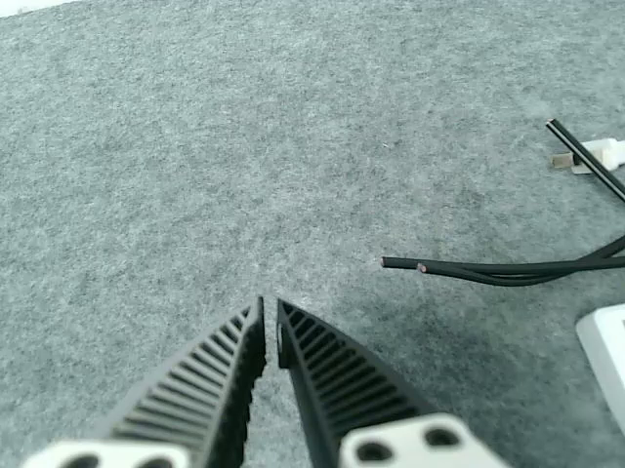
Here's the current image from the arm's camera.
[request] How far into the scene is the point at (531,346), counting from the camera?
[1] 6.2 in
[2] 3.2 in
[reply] [1]
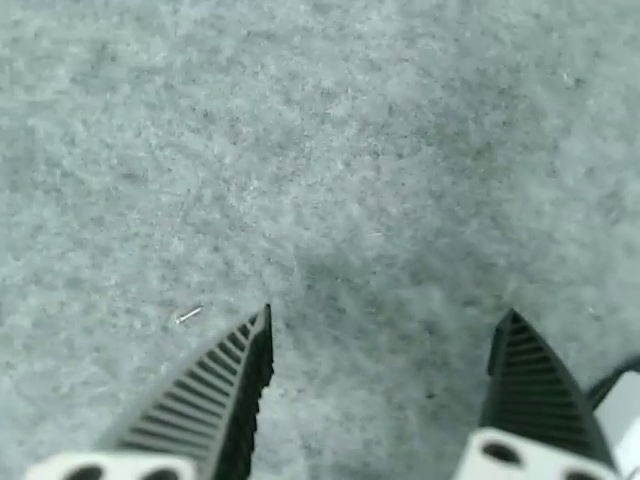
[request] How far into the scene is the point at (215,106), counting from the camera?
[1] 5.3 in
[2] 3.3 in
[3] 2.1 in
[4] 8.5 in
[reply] [1]
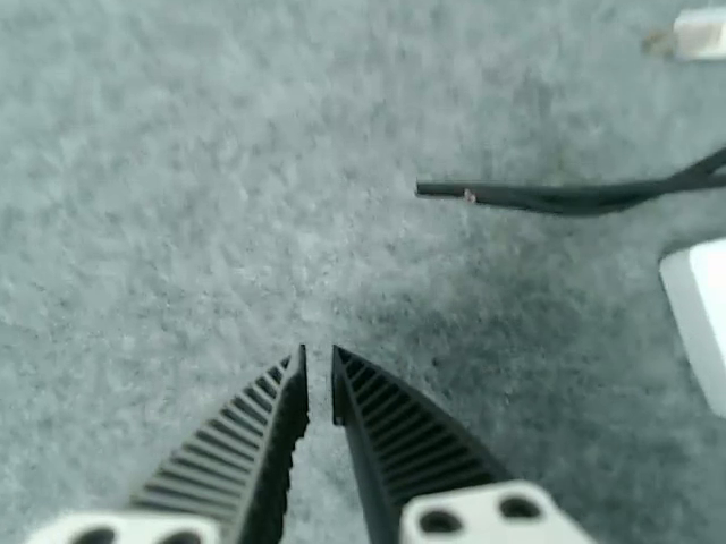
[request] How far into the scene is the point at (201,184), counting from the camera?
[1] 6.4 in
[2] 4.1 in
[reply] [1]
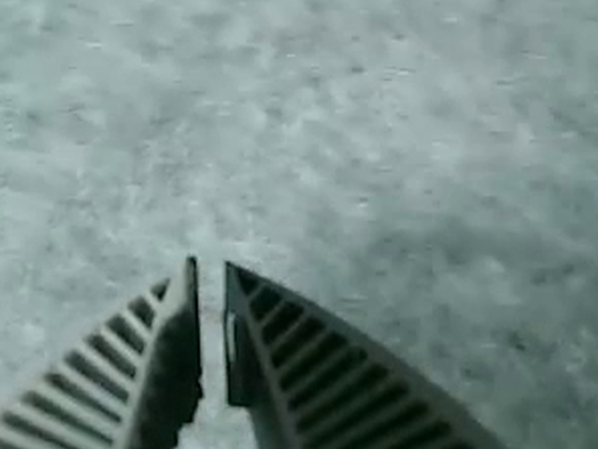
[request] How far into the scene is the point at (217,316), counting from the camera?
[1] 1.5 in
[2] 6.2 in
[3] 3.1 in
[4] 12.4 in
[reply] [2]
